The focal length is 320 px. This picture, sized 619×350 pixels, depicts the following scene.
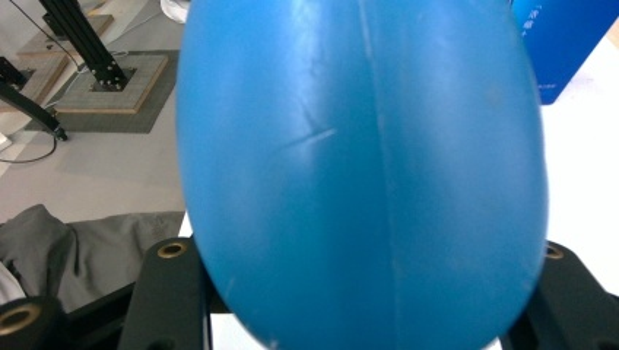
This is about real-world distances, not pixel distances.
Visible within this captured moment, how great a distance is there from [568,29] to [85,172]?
4.763ft

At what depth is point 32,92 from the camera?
147.7 cm

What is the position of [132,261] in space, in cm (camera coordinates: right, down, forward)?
(-22.4, 11.0, 39.9)

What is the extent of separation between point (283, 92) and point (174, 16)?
207.9 cm

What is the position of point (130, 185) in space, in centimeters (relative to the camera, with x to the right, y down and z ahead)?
(-65.9, 4.2, 116.7)

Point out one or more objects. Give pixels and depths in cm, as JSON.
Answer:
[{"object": "blue box", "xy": [564, 38], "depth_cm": 29.2}]

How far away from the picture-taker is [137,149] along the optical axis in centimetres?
127.0

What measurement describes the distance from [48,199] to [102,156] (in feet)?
0.77

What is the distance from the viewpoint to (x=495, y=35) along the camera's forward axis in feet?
0.18

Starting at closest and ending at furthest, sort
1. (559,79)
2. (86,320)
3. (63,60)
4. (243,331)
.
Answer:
(86,320), (243,331), (559,79), (63,60)

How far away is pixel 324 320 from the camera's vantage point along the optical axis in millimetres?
55

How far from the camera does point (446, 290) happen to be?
0.181 ft

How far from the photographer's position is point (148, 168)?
3.967 ft

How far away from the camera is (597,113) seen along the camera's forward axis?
0.34 meters

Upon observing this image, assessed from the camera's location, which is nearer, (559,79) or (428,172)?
(428,172)

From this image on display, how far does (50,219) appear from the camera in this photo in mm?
406

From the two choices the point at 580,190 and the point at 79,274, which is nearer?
the point at 580,190

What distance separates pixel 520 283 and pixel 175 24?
209.8 cm
